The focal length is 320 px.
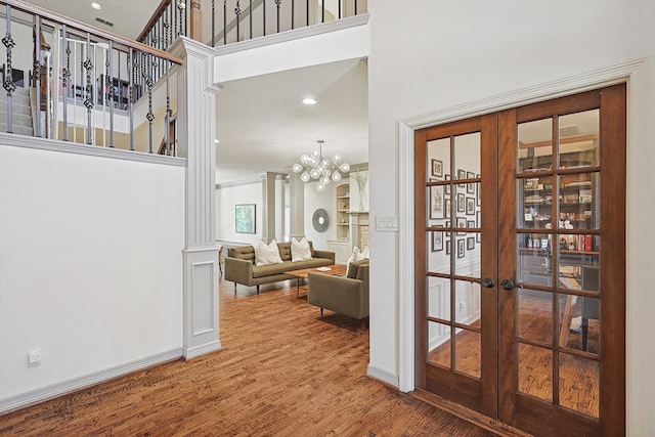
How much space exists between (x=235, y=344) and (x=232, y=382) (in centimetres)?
82

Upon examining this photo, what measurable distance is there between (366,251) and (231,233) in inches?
297

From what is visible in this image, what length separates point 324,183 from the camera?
5672mm

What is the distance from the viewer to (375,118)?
2586mm

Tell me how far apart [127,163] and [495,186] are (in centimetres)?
285

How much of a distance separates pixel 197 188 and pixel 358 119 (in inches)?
89.7

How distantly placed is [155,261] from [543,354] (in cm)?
300

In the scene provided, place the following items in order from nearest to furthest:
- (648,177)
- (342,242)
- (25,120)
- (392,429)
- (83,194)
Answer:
(648,177)
(392,429)
(83,194)
(25,120)
(342,242)

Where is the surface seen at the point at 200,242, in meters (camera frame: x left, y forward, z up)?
(1.23, 3.08, -0.23)

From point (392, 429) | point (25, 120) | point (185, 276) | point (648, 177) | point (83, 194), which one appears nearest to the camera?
point (648, 177)

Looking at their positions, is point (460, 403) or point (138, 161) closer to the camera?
point (460, 403)

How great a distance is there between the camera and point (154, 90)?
177 inches

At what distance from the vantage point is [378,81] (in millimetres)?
2566

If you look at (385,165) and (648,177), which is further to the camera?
(385,165)

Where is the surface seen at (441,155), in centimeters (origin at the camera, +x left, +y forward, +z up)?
(-82, 231, 46)

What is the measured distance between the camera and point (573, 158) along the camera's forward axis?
1772 mm

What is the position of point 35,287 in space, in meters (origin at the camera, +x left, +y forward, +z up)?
(2.08, 2.28, -0.49)

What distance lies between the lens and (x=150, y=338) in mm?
2828

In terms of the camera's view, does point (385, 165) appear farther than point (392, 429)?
Yes

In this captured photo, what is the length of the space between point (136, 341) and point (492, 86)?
132 inches

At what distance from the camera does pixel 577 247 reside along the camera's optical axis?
1.76 meters

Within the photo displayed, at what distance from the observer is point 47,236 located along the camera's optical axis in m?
2.33

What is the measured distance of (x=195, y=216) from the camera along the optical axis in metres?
3.05
